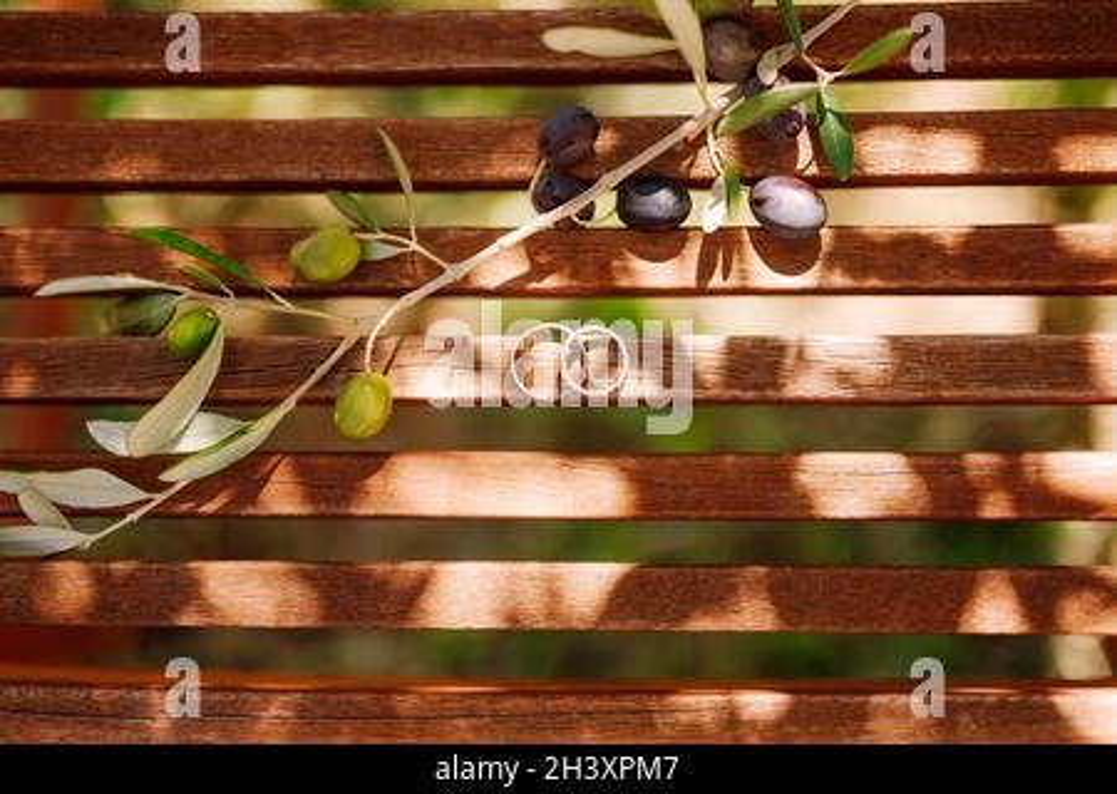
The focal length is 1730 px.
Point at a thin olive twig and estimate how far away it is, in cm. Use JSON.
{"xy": [187, 482], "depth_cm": 50.0}
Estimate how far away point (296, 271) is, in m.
0.512
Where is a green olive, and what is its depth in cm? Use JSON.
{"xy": [326, 254], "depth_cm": 49.5}
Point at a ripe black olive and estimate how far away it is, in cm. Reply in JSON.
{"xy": [654, 202], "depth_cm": 49.7}
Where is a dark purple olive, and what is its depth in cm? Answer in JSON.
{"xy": [788, 207], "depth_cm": 48.9}
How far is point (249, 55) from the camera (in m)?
0.514
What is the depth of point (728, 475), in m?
0.508
